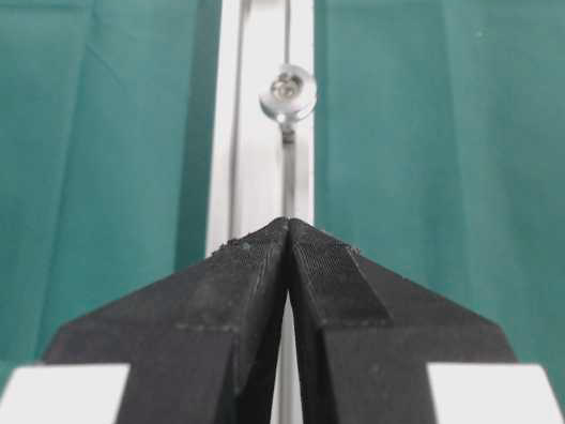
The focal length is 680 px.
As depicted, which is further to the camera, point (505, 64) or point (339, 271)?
point (505, 64)

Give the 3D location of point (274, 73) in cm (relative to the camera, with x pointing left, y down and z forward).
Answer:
(0.5, -8.2, 40.4)

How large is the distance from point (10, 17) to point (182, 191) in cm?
18.9

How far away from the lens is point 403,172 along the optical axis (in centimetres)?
41.2

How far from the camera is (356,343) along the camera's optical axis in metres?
0.061

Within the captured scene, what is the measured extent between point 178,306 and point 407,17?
1.418 ft

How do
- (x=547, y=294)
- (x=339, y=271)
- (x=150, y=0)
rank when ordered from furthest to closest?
(x=150, y=0) > (x=547, y=294) > (x=339, y=271)

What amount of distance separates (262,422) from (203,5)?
0.424 metres

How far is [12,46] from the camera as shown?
18.10 inches

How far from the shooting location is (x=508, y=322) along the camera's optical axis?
36.9 cm

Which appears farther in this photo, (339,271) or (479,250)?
(479,250)

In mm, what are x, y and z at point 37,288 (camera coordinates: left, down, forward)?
(138, 43, 383)

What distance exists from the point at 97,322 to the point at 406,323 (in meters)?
0.029

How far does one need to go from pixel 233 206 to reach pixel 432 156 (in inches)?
4.95

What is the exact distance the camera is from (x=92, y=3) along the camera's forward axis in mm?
475

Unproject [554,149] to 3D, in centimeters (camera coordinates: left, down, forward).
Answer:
(-16.8, -3.9, 41.9)

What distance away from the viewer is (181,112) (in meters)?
0.435

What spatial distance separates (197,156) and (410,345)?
1.208 ft

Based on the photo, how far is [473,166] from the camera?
414mm

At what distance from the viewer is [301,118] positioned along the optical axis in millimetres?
395

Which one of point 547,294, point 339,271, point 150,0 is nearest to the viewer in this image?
point 339,271

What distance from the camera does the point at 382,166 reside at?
0.414 meters

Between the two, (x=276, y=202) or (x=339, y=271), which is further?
(x=276, y=202)
